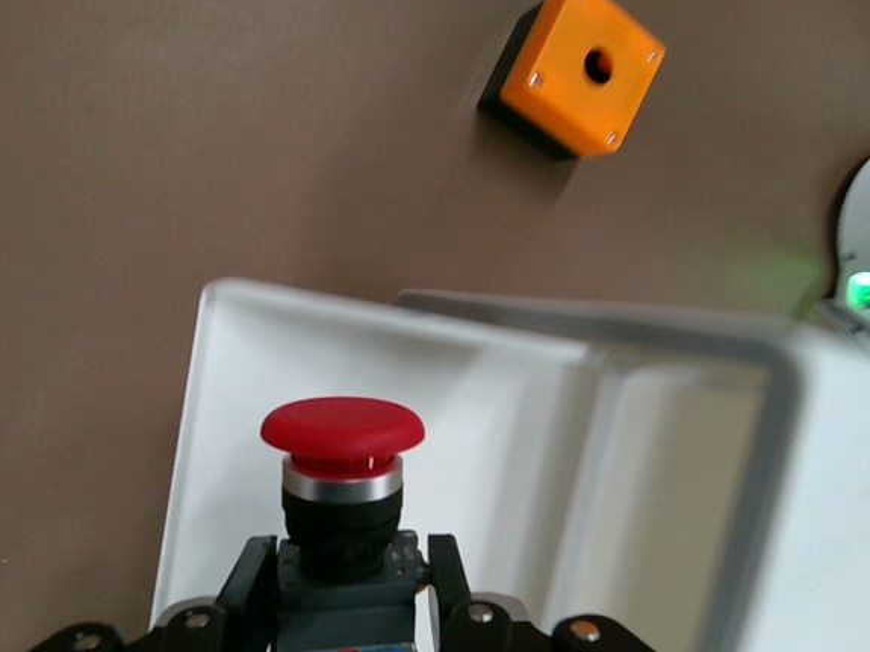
The button, when compared with the white drawer located at <507, 395> in the photo, sits on the left.
the white drawer located at <507, 395> is the destination; in depth from the camera, the button goes farther
